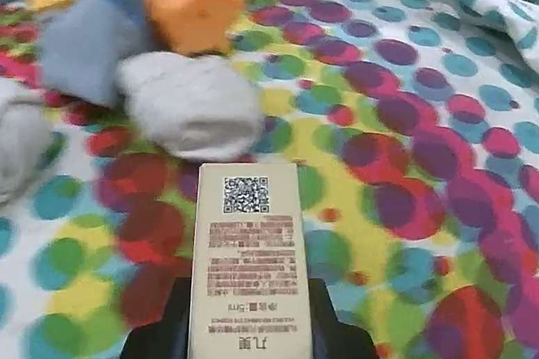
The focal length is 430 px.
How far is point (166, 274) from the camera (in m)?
0.155
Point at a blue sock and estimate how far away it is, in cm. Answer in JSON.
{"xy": [94, 38], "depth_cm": 18.7}
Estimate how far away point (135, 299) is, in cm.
14.8
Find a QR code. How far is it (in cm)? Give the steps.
Position in the image: (246, 195)
Opposite edges: (223, 195), (269, 195)
Apparent size = 269 − 223 = 46 px
Actual size ≈ 1.2 cm
Distance from the camera = focal length × actual size ÷ apparent size = 430 × 1.2 ÷ 46 = 11.2 cm
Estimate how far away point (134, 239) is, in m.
0.164
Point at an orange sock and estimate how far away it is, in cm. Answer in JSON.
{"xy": [192, 6], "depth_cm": 20.7}
